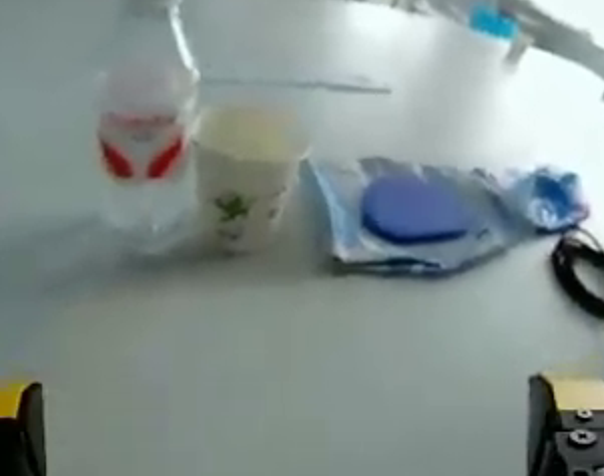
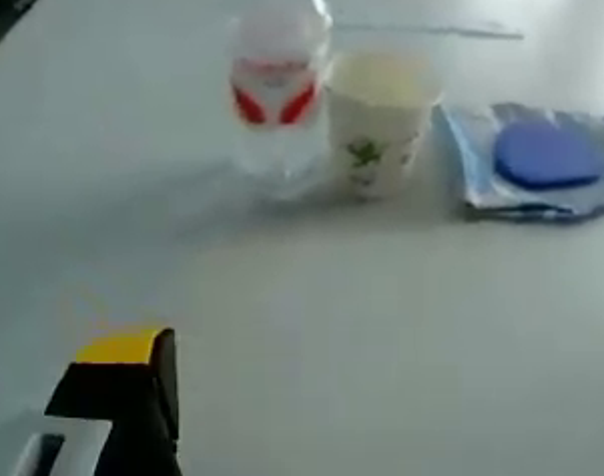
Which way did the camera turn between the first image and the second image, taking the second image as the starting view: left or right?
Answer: Right
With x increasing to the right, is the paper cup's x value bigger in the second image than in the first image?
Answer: Yes
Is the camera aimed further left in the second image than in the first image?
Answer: Yes
